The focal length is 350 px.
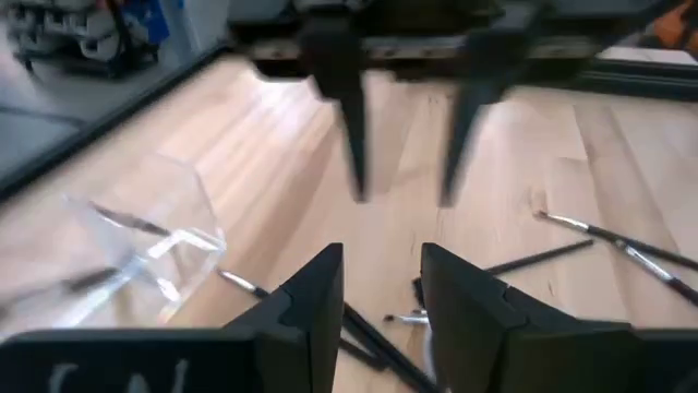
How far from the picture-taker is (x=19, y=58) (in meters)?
2.68

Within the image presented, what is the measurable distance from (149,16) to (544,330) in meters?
3.43

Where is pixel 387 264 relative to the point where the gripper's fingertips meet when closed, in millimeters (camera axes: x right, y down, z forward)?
(17, 31, 160)

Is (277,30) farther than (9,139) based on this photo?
No

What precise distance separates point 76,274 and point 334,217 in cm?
20.5

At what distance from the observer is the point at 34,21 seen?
2397 mm

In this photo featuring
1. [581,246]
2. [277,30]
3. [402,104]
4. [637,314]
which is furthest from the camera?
[402,104]

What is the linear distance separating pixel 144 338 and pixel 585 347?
0.05 metres

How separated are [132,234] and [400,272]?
0.750ft

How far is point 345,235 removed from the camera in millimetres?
292

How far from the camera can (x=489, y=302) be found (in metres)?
0.07

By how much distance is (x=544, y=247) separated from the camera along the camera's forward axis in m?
0.28

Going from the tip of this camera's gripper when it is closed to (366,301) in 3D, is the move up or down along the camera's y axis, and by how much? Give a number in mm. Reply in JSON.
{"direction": "down", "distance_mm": 52}

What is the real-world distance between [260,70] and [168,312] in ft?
0.58

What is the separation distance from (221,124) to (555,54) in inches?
14.19

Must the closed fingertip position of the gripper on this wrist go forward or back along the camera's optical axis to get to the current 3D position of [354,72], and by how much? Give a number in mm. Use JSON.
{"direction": "forward", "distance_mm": 62}

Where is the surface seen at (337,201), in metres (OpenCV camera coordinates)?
(-0.013, 0.002, 0.323)

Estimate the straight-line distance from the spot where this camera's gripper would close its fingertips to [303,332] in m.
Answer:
0.05

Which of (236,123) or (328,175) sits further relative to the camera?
(236,123)

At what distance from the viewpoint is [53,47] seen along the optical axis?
254.0 cm

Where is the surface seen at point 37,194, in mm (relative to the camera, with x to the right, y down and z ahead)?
(-306, -5, 340)

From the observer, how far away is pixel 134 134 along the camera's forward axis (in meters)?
0.42

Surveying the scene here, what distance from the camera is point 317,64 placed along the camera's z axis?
0.562 feet

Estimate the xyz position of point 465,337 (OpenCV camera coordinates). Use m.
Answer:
(0.024, 0.029, 0.074)

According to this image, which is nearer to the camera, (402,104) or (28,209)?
(28,209)

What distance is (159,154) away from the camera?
38.5 centimetres

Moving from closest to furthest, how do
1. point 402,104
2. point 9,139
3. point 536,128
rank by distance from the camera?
point 536,128 → point 402,104 → point 9,139
